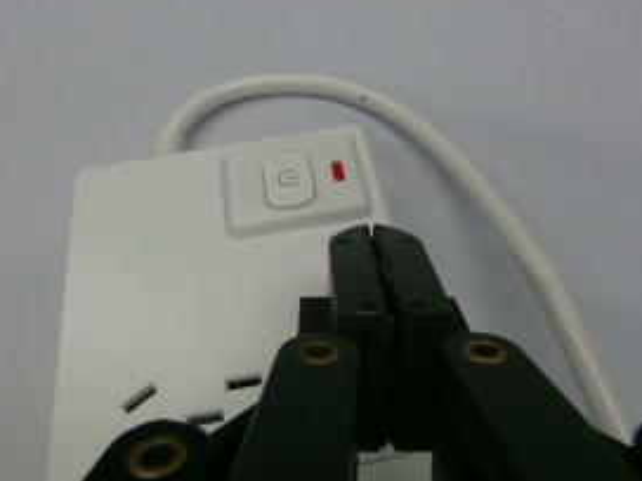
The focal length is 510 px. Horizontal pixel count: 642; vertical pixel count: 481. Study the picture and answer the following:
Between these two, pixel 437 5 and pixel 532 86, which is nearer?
pixel 532 86

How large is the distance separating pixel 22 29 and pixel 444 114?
182 millimetres

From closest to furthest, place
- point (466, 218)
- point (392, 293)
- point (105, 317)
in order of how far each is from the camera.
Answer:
point (392, 293)
point (105, 317)
point (466, 218)

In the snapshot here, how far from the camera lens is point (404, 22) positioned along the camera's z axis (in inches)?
8.22

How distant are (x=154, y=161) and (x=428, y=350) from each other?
103mm

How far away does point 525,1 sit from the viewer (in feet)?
0.696

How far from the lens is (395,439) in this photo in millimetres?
78

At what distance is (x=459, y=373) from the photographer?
0.065 meters

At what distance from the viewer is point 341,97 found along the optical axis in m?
0.185

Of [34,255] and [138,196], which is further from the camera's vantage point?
[34,255]

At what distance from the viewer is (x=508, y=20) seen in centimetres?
20.6

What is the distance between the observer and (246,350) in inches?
4.57

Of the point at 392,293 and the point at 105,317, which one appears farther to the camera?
the point at 105,317

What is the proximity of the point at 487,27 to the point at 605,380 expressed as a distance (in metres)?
0.155

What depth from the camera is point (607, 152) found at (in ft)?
0.558

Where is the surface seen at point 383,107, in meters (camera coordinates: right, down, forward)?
(0.022, -0.046, 0.178)

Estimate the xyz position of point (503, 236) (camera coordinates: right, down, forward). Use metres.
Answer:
(0.049, -0.001, 0.138)

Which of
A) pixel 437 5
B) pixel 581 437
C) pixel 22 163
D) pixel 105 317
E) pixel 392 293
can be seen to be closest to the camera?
pixel 581 437

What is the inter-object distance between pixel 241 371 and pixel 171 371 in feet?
0.053

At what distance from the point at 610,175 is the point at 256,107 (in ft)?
0.405

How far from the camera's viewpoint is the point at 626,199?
0.161 metres

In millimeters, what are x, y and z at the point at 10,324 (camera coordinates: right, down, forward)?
(-90, 24, 150)

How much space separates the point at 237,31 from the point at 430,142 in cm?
9.9
